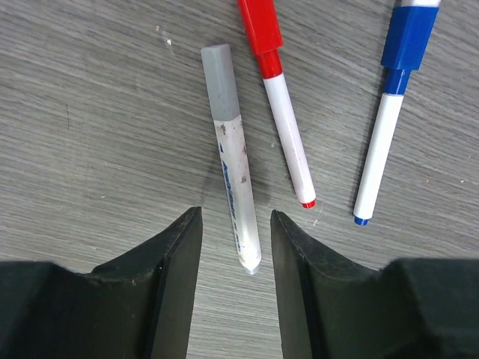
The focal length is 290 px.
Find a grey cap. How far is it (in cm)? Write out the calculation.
Pixel: (215, 56)
Edges: (214, 46), (227, 120)
Apparent span = √((227 - 214)² + (120 - 46)²) = 75 px
Physical span ≈ 3.0 cm
Depth = focal length · physical span / apparent span = 290 · 3.0 / 75 = 11.6 cm
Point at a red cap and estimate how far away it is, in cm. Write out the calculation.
Pixel: (258, 13)
Edges: (249, 40), (280, 32)
Apparent span = √((280 - 249)² + (40 - 32)²) = 32 px
Physical span ≈ 1.2 cm
Depth = focal length · physical span / apparent span = 290 · 1.2 / 32 = 10.9 cm
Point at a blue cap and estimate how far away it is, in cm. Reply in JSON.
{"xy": [358, 221], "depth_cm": 16.3}
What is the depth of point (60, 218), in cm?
15.3
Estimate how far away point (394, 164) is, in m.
0.157
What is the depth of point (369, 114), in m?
0.143
